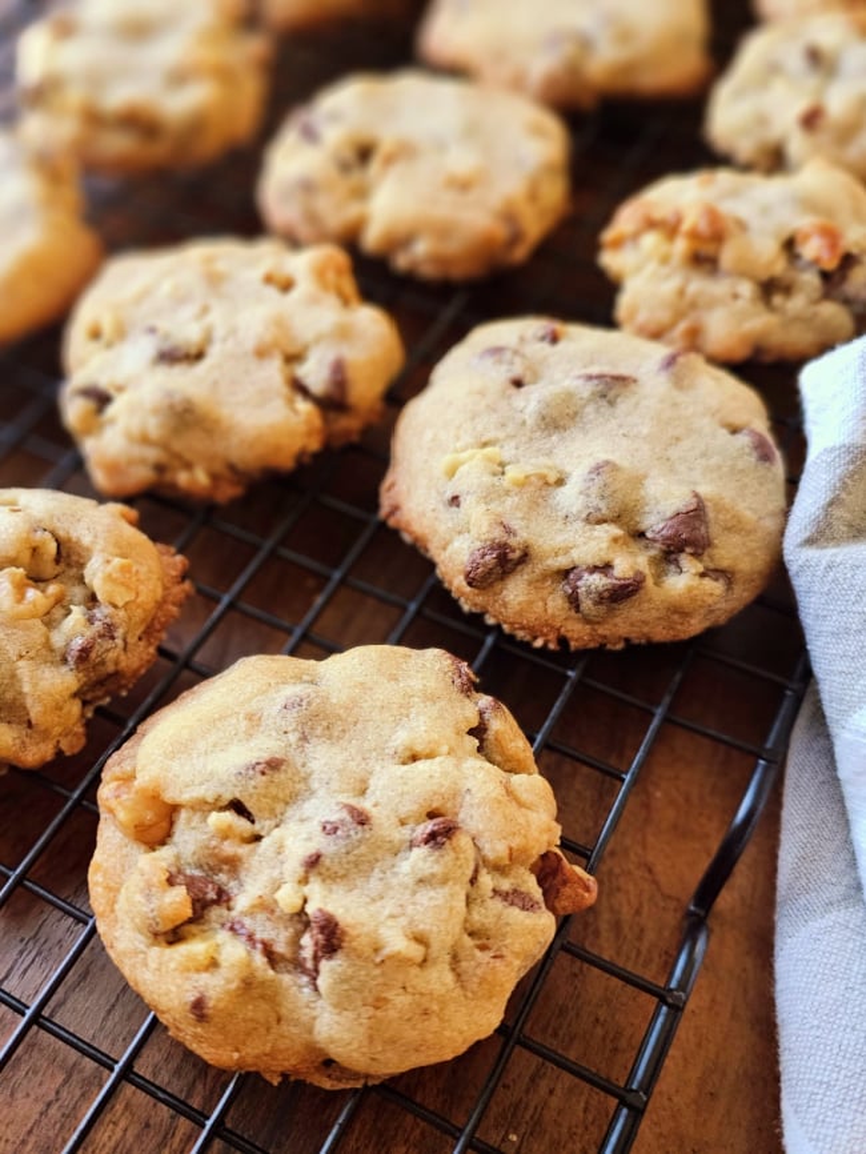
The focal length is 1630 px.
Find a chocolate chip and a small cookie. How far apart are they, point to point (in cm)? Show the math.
Chocolate chip: at (598, 586), depth: about 24.4 cm
Small cookie: at (329, 862), depth: about 22.0 cm
Gap across the image: about 5.4 cm
Depth gap = 24.4 - 22.0 = 2.4 cm
Total distance = sqrt(gap across the image^2 + depth gap^2) = sqrt(5.4^2 + 2.4^2) = 5.9 cm
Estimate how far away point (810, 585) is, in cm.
24.4
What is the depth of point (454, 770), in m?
0.228
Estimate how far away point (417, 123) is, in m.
0.320
